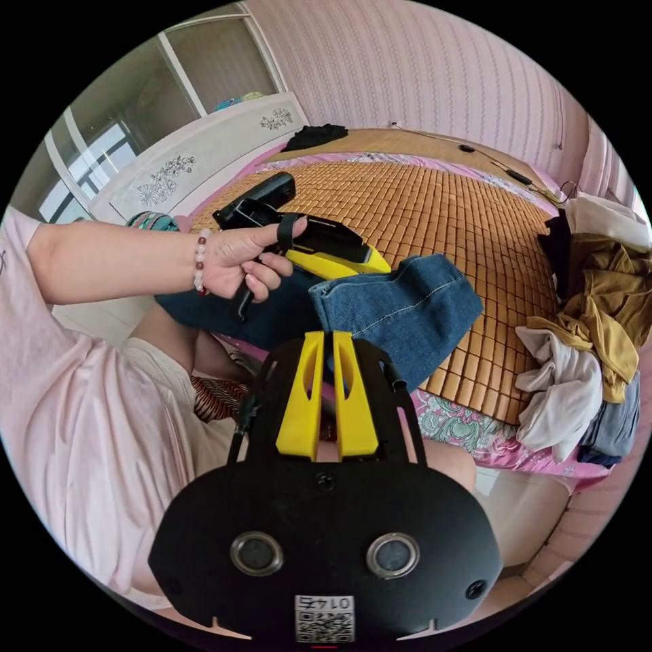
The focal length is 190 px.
Q1. Looking at this photo, what's the depth of the spot at [458, 405], in centimeters? A rough figure will do. Answer in a sentence.
A1. Measured from the camera, the spot at [458, 405] is 24 centimetres away.

Q2. Tell me if the spot at [275, 333] is nearer to the camera than 50 centimetres. (Y/N)
A2. Y

Q3. the spot at [465, 415] vs the spot at [400, 195], which is further away
Answer in a sentence.
A3. Depth comparison of the spot at [465, 415] and the spot at [400, 195]: the farther is the spot at [400, 195].

Q4. Work out how far the spot at [430, 187] is from the camera's viewpoint. (Unit: centimeters) A rough figure will do. Answer in a sentence.
A4. From where the picture was taken, the spot at [430, 187] is about 47 centimetres away.

Q5. Does the spot at [407, 197] lie beyond 90 centimetres of the camera? (Y/N)
A5. N

Q6. How far does the camera sit from the spot at [238, 487], in centimeters? A rough figure will do. Answer in a sentence.
A6. By my estimate, the spot at [238, 487] is 4 centimetres from the camera.

